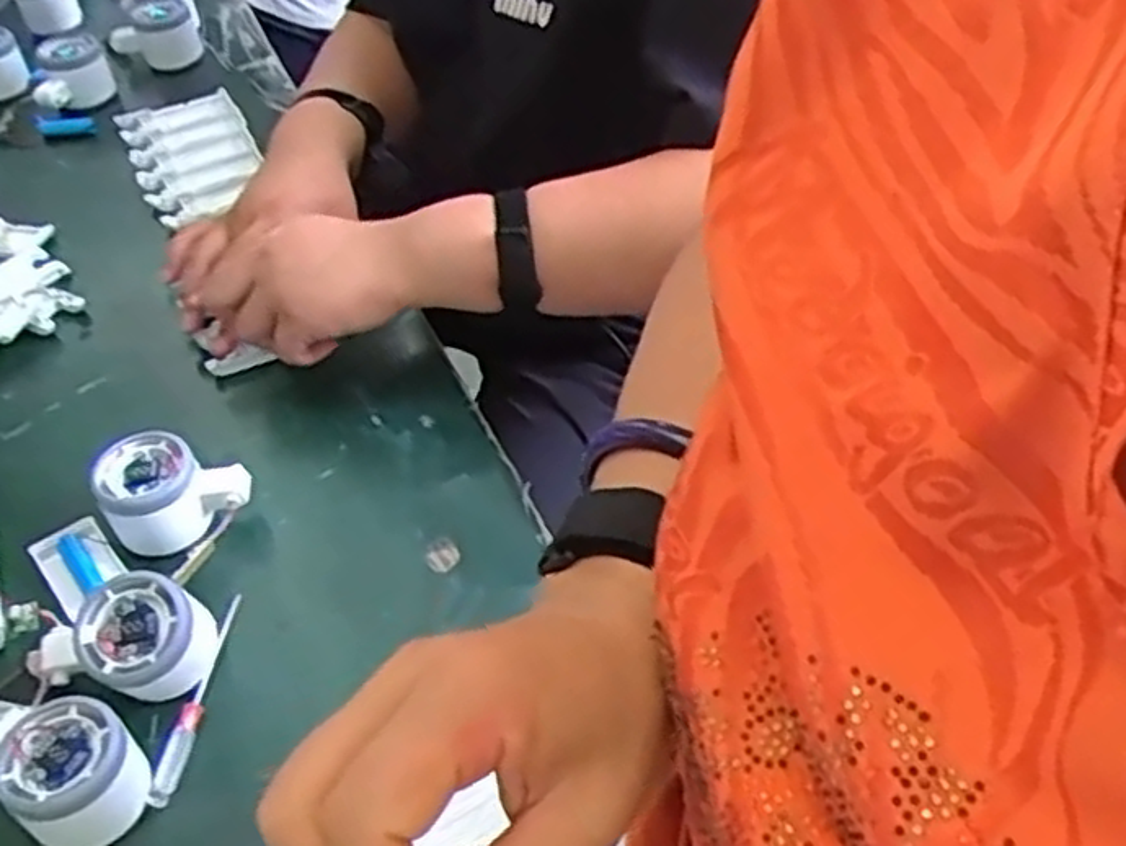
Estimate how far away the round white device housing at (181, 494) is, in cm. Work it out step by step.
Opposite edges: (89, 483), (253, 483)
Real span parallel to the image plane ≈ 9.8 cm
Span in pixels = 253 - 89 = 164 px
Focal length ≈ 1030 px
Depth = focal length · real span / span in pixels = 1030 · 9.8 / 164 = 61.5 cm
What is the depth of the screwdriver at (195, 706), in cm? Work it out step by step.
Opposite edges: (239, 593), (154, 807)
Real span parallel to the image plane ≈ 12.3 cm
Span in pixels = √((239 - 154)² + (807 - 593)²) = 230 px
Depth = focal length · real span / span in pixels = 1030 · 12.3 / 230 = 55.1 cm
